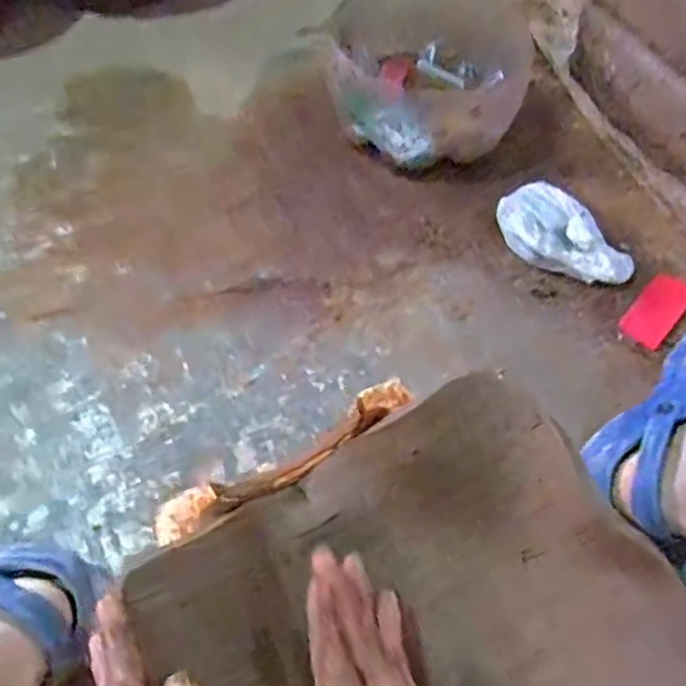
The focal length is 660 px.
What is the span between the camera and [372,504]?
469 mm

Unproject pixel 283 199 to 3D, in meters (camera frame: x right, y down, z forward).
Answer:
(-0.069, -0.166, 0.766)

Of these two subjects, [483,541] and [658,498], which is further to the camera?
[658,498]

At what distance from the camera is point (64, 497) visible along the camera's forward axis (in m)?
0.581

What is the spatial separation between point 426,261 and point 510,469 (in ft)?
1.155

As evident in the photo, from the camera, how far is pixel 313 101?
2.752 feet

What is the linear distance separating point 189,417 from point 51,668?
23.6 cm

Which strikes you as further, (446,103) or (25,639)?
(446,103)

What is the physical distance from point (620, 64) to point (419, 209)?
0.316 m

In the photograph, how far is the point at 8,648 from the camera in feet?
1.423

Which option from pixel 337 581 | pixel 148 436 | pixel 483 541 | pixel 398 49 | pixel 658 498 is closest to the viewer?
pixel 337 581

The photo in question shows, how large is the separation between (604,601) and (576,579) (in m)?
0.020

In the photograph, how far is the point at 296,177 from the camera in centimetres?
78.2

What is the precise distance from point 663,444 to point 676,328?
205 mm

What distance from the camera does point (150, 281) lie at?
2.331 ft

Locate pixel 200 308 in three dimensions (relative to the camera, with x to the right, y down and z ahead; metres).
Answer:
(-0.148, -0.036, 0.694)

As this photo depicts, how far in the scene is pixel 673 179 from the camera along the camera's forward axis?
797 mm

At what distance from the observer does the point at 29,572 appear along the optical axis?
0.475 metres

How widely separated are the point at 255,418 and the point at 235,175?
0.312 meters

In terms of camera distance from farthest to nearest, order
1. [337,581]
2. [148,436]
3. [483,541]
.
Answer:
[148,436] > [483,541] > [337,581]

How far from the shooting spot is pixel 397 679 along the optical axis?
0.391 m

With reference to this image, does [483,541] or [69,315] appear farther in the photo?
[69,315]

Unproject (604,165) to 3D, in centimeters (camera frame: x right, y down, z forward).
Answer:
(32.9, -22.3, 82.1)
